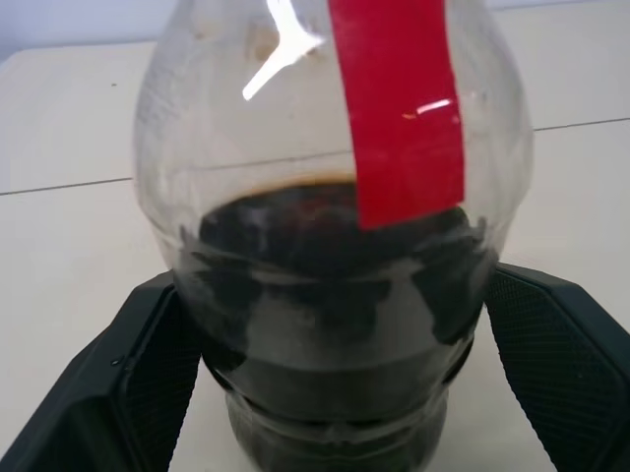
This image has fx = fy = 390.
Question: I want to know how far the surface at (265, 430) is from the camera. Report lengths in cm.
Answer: 7.9 cm

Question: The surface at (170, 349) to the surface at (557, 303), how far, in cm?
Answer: 7.1 cm

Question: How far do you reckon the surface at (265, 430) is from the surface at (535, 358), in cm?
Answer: 5.5 cm

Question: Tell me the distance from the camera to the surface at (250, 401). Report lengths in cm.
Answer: 7.4 cm

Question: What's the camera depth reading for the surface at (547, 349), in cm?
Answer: 7.1 cm

